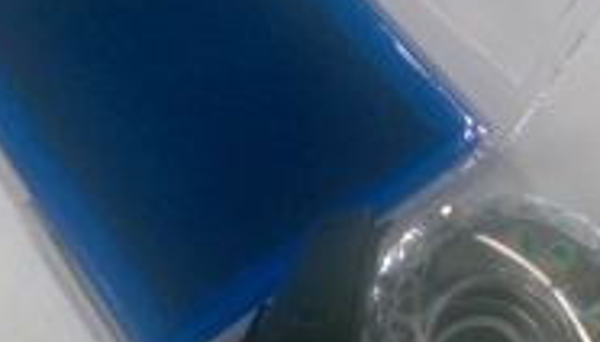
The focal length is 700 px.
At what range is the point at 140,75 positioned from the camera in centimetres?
16.8

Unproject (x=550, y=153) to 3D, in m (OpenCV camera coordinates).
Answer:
(0.059, -0.005, 0.160)

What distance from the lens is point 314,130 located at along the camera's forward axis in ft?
0.509

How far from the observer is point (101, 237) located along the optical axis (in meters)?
0.151

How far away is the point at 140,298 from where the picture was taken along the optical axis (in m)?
0.144

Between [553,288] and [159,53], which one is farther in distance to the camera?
[159,53]

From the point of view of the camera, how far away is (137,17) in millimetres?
175

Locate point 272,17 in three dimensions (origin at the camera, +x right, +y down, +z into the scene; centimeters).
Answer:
(-0.5, -3.5, 16.9)

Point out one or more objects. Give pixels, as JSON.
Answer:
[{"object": "clear-handled stamp", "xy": [504, 333]}]

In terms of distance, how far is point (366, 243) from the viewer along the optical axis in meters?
0.096

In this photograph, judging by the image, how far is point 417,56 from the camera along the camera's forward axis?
0.516 ft

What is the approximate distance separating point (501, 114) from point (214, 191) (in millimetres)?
70

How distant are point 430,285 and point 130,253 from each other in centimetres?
7.9

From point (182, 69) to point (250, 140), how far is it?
2.4cm

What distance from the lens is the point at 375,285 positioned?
87mm

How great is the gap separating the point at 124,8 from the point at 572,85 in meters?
0.107

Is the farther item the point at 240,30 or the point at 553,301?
the point at 240,30

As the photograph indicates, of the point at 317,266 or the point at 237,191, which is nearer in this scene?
the point at 317,266
